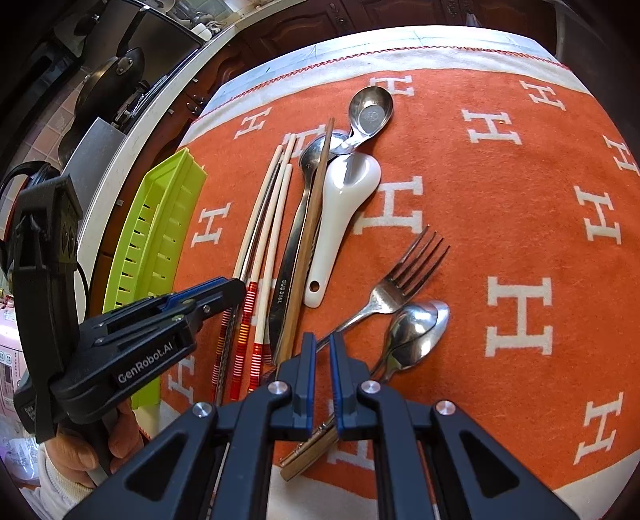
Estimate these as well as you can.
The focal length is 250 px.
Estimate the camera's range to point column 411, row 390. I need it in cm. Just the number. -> 11.7
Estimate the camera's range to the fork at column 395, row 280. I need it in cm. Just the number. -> 13.8
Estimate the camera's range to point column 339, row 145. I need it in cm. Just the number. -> 17.1
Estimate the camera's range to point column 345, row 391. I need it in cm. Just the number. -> 7.6
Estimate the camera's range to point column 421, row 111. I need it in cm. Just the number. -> 16.3
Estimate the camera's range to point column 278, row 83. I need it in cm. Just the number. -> 27.3
